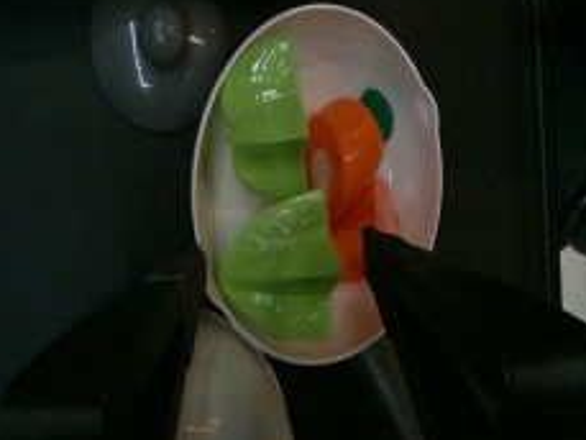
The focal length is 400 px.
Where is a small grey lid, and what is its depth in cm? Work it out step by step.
Position in the image: (154, 42)
Edge pixels: (93, 55), (223, 55)
Size in pixels = 223 - 93 = 130 px
Physical size ≈ 5.0 cm
Distance from the camera = focal length · physical size / size in pixels = 400 · 5.0 / 130 = 15.4 cm
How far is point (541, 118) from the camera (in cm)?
25.8
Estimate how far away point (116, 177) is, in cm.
16.7
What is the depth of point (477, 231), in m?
0.246
